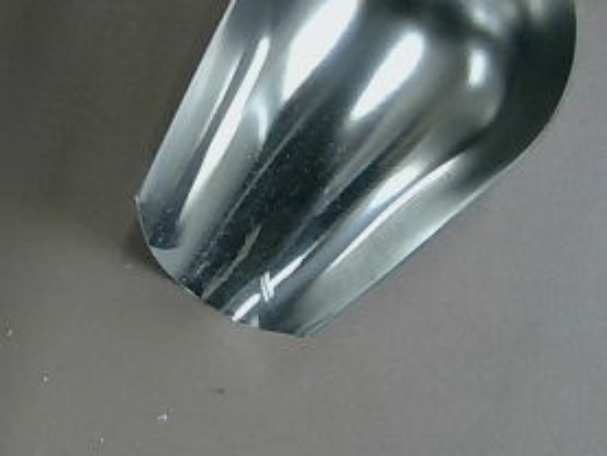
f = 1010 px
(1) Estimate the real-world distance between pixel (182, 82) and pixel (239, 439). A rough figure will do. Write numbers in words.
Solution: twelve centimetres
(2) Distance of pixel (239, 439) from camera < 20 centimetres?
Solution: no
(3) Compute the depth of pixel (176, 77) in camera coordinates. A rough figure will do. Write numbers in words.
Solution: thirty-three centimetres
(4) How far into the scene is pixel (134, 137), counting from the camera? A rough figure will do. Write numbers in words.
Solution: thirty-two centimetres
(5) How much is the distance from pixel (331, 452) to pixel (573, 16)? A rough figure will do. Write numbers in words.
Solution: fifteen centimetres
(6) Is pixel (470, 402) more than 20 centimetres from where the picture was taken?
Solution: yes
(7) How far is pixel (134, 137) away from pixel (470, 402)? A rough figure will do. Write numbers in words.
Solution: fourteen centimetres
(8) Give me the depth of pixel (182, 82). A rough figure will do. Write numbers in words.
Solution: thirty-three centimetres
